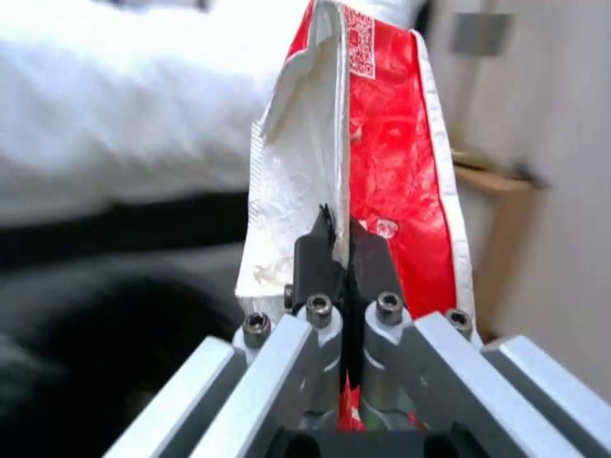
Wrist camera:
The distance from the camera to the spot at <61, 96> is 501 mm.
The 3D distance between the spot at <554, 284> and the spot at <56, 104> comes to 1219 mm.
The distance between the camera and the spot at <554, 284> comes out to 896 mm.
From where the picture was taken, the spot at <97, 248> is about 647 mm away.
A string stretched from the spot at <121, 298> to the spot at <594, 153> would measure 1200 mm.
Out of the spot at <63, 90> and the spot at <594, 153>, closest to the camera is the spot at <63, 90>.
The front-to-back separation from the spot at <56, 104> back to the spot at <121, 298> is 178 mm.
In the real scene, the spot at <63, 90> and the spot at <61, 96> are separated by 8 mm, point to point.
